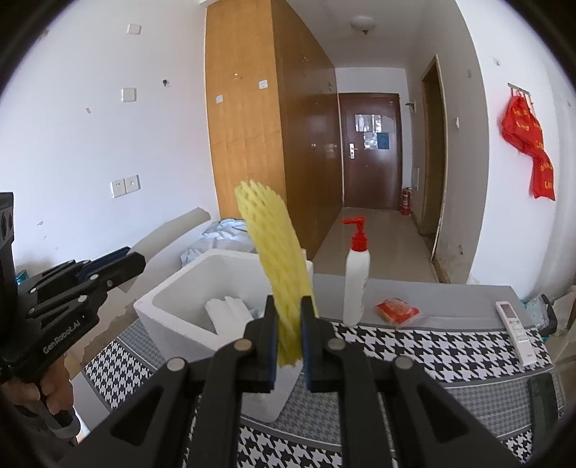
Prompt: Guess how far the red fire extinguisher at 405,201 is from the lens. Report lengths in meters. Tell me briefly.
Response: About 3.1 m.

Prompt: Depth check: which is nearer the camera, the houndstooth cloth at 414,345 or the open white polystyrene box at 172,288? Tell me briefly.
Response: The open white polystyrene box, it seems.

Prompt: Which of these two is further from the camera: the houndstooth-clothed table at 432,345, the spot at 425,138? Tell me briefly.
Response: the spot at 425,138

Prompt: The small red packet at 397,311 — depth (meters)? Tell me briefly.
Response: About 0.4 m.

